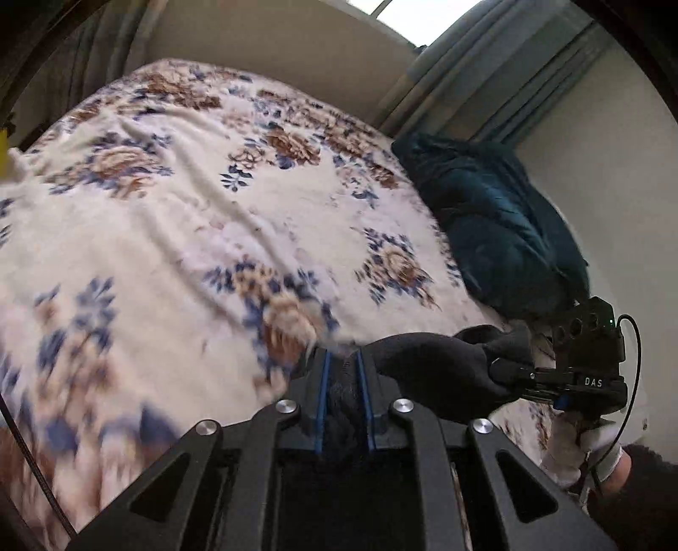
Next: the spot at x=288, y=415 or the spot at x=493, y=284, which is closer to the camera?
spot at x=288, y=415
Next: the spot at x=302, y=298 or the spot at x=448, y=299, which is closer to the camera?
spot at x=302, y=298
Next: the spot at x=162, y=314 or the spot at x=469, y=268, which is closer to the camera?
spot at x=162, y=314
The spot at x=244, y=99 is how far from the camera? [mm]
561
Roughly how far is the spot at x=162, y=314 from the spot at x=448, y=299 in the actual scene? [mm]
552
